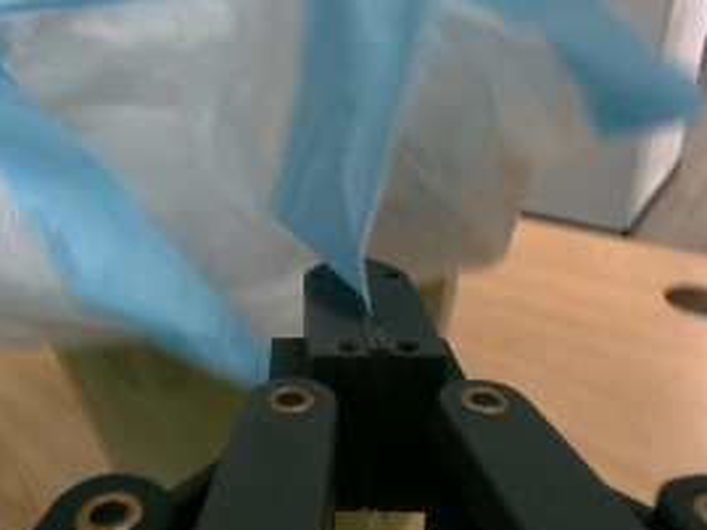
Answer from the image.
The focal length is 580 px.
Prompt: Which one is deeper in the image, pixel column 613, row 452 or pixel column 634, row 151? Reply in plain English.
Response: Pixel column 634, row 151, I'd say.

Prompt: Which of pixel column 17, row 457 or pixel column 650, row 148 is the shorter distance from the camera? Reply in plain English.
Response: Closer: pixel column 17, row 457

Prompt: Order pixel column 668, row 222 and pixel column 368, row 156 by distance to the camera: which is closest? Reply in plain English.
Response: Pixel column 368, row 156 is closer to the camera.

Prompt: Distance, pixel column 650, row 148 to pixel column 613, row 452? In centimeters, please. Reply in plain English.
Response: Straight line: 176.1 centimeters.

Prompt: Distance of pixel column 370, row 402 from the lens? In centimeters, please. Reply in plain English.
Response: Pixel column 370, row 402 sits about 8.1 centimeters away.

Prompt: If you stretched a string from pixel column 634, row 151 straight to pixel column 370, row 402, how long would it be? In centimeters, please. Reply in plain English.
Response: Around 187.1 centimeters, point to point.

